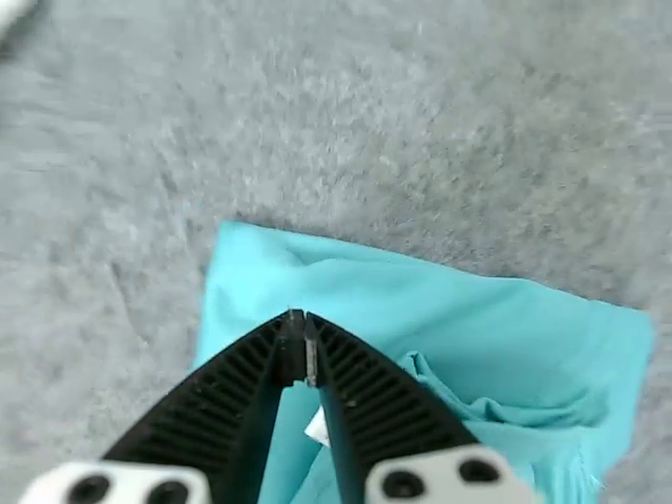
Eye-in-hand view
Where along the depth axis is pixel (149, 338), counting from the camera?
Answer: Maybe 18.6 centimetres.
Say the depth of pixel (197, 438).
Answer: It's 8.4 centimetres away.
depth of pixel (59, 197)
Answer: Looks like 17.5 centimetres.
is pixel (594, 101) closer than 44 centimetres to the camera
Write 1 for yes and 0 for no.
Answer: 1
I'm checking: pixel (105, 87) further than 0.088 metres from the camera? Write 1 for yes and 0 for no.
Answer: 1
